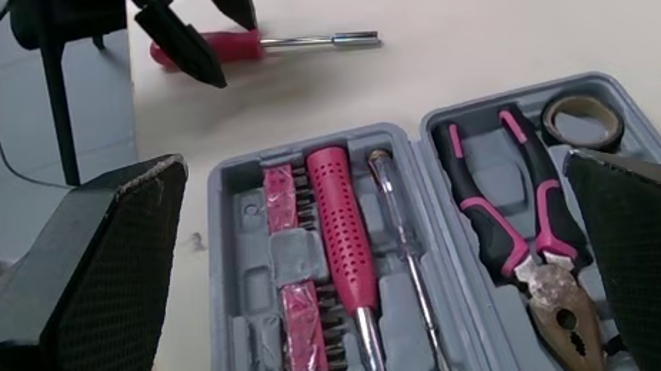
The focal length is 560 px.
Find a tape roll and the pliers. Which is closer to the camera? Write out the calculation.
Tape roll: pixel (568, 104), depth ≈ 32.9 cm
Pliers: pixel (561, 307), depth ≈ 24.8 cm
Compare the depths: 24.8 < 32.9
Closer: pliers
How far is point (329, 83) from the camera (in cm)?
39.6
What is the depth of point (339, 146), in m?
0.335
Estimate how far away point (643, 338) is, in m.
0.080
